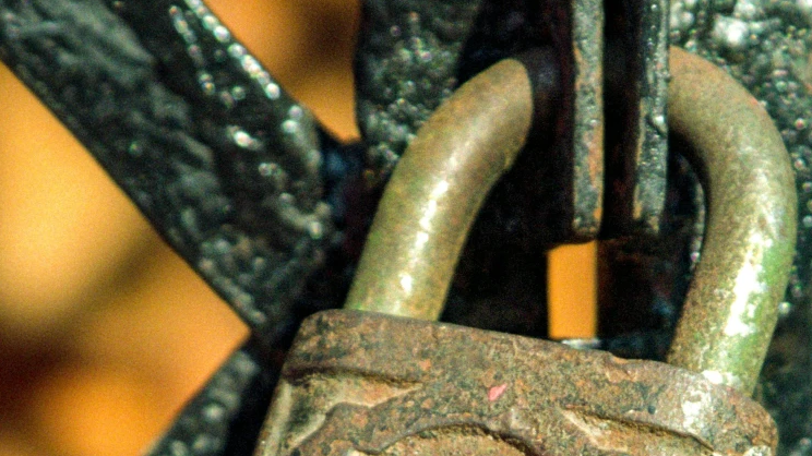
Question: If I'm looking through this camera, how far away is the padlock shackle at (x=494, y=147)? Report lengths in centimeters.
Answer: About 32.6cm.

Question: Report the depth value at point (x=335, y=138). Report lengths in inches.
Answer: About 14.3in.

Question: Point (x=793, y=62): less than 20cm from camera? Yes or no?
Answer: No.

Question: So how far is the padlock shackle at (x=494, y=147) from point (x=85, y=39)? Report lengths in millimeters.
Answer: About 58mm.

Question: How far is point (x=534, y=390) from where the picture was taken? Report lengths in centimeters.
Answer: About 30.2cm.

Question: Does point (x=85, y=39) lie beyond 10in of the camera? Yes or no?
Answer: Yes.

